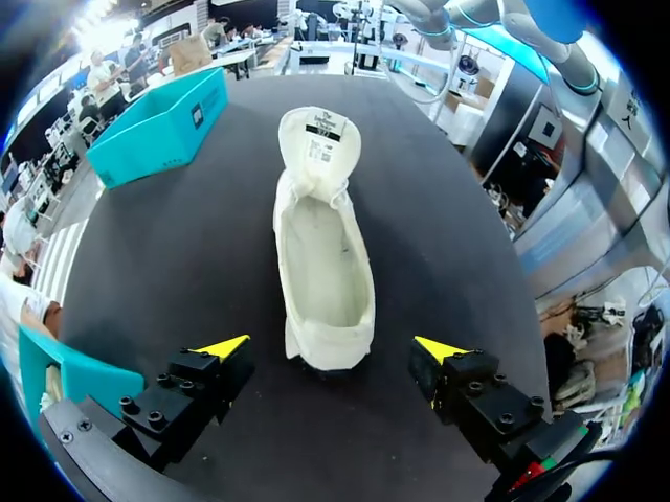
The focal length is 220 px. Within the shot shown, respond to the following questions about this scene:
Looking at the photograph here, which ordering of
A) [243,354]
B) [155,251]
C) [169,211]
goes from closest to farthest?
1. [243,354]
2. [155,251]
3. [169,211]

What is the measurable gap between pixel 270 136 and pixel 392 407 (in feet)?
1.75

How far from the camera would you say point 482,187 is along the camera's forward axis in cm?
40.9

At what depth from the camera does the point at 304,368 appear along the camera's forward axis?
0.730 feet

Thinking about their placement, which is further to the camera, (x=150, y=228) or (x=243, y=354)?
(x=150, y=228)

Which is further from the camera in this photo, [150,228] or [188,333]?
[150,228]

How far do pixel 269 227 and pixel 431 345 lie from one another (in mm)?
271

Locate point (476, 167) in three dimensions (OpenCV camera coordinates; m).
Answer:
(1.403, -0.864, 1.705)

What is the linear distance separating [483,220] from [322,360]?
395mm

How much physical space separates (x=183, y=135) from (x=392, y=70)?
5077 millimetres

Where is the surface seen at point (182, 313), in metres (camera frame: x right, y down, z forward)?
(-0.196, 0.074, 0.234)

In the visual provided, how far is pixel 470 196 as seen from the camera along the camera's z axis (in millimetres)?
387

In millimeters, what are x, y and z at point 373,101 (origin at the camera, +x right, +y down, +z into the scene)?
(127, -489, 569)

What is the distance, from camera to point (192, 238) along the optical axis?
0.943 ft

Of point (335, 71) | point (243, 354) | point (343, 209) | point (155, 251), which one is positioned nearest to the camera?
point (243, 354)

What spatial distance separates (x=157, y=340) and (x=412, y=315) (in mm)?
341

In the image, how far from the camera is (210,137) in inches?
16.65

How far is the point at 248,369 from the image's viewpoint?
96 mm

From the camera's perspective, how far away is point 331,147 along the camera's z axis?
0.19 metres

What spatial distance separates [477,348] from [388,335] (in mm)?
140

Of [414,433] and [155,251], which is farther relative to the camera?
[155,251]

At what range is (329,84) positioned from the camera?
638 mm

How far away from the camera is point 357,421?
196 mm
